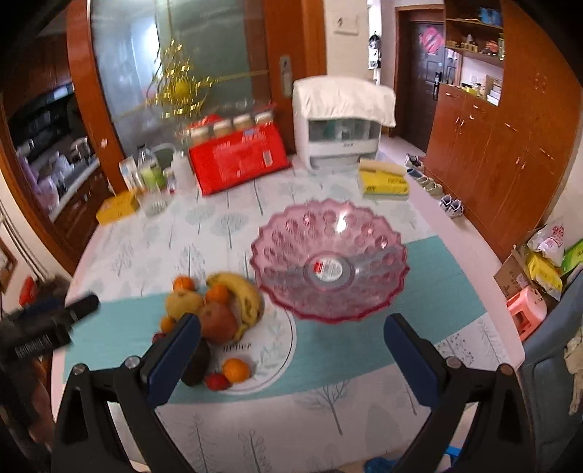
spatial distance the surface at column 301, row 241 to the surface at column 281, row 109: 506 mm.
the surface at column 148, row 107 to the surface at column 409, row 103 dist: 3278 mm.
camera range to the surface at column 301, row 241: 457 mm.
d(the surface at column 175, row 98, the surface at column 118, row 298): 644 mm.
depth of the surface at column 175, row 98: 543 mm.
